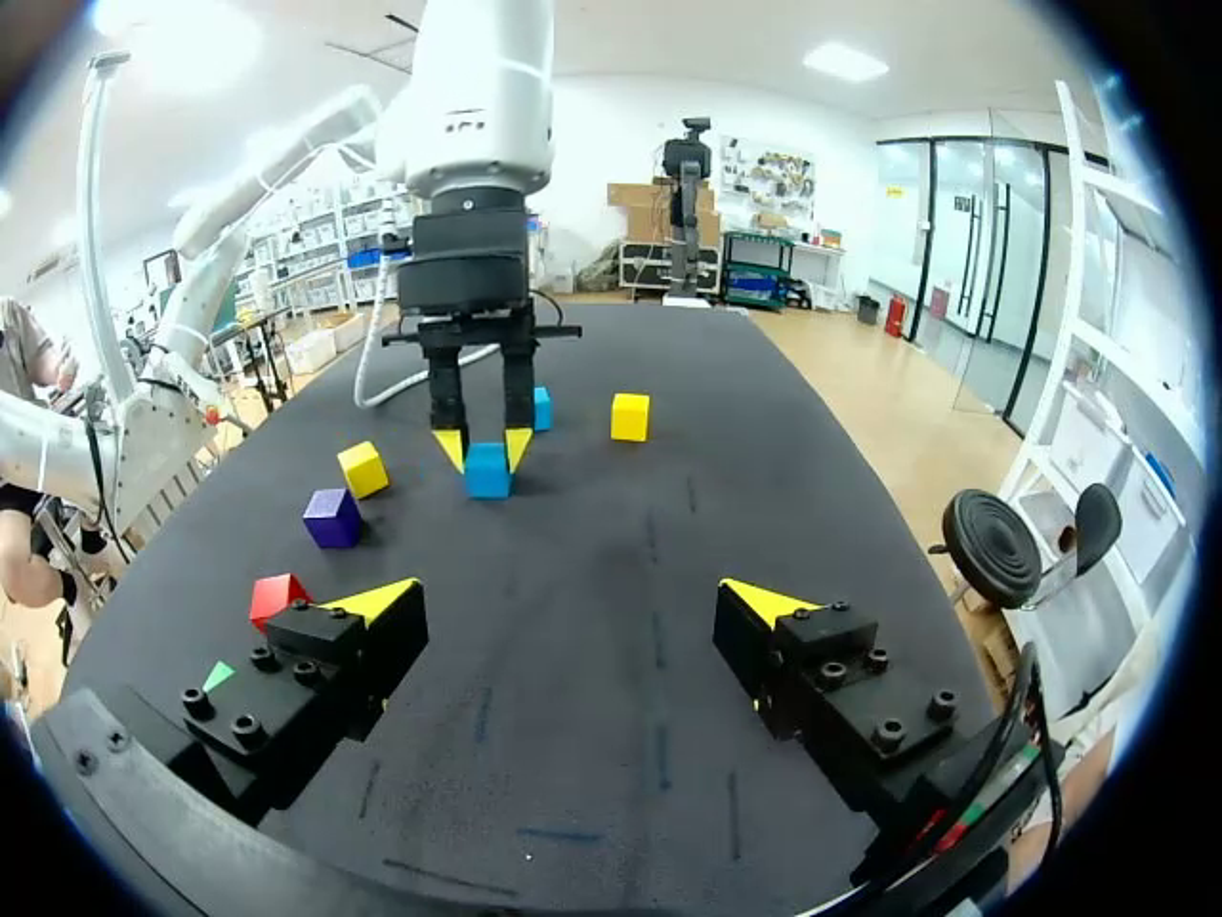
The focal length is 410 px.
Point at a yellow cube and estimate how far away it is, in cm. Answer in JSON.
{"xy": [363, 467], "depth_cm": 27.7}
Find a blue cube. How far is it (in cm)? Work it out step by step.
Position in the image: (485, 472)
Edge pixels: (487, 444), (487, 497)
Size in pixels = 497 - 444 = 53 px
Real size ~ 3.8 cm
Depth = focal length * real size / size in pixels = 410 * 3.8 / 53 = 29.4 cm
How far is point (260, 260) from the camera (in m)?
2.92
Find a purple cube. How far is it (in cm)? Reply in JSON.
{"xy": [333, 516], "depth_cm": 22.5}
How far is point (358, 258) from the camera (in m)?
3.85
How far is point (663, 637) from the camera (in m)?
0.19
